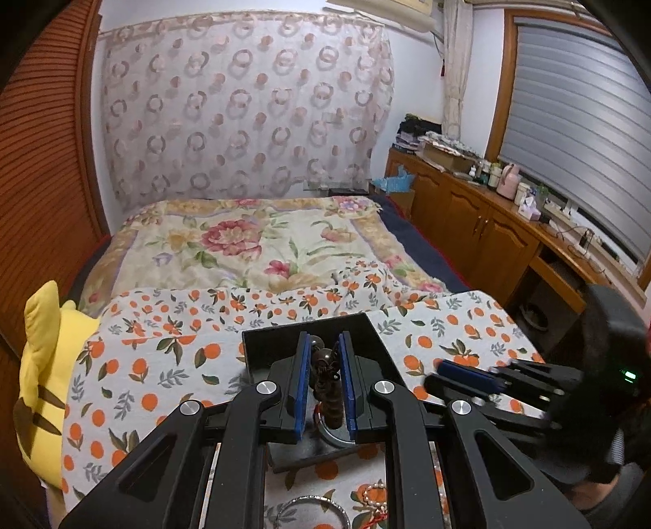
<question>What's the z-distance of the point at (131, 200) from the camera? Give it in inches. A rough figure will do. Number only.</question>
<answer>59</answer>
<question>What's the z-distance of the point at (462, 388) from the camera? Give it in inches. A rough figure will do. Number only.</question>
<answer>6</answer>
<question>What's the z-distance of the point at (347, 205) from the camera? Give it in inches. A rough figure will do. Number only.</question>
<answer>52</answer>
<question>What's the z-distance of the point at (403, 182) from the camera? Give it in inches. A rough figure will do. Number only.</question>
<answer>69</answer>
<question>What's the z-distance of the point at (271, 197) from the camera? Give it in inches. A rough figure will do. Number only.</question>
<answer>77</answer>
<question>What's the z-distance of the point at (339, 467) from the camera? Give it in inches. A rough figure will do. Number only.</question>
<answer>7</answer>
